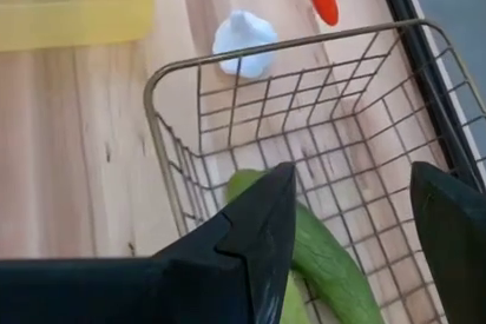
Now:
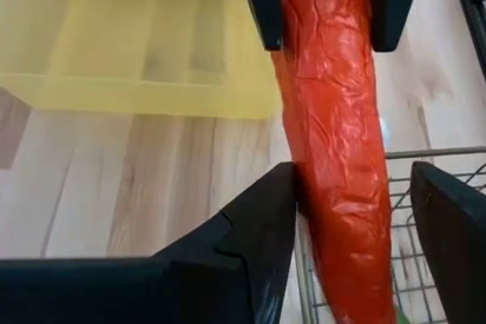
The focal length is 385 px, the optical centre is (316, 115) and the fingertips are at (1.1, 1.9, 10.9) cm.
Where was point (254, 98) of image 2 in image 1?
[122, 15]
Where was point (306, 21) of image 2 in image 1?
out of view
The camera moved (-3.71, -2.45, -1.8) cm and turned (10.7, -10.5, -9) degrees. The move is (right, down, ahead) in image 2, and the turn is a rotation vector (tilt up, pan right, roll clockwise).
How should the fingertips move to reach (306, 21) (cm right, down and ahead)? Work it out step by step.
Match in image 1: out of view, so can't triangulate
Estimated depth ≈ 10.2 cm
Right of the camera = (x − centre x) × depth ÷ focal length = (306 − 316) × 10.2 ÷ 385 = -0.3 cm
Down from the camera = (y − centre y) × depth ÷ focal length = (21 − 115) × 10.2 ÷ 385 = -2.5 cm
Offset = (right, down, depth) − fingertips = (-0.3, -2.5, 10.2) − (1.1, 1.9, 10.9) = (-1.4, -4.4, -0.7) cm
Would the fingertips close on that exact spot? no
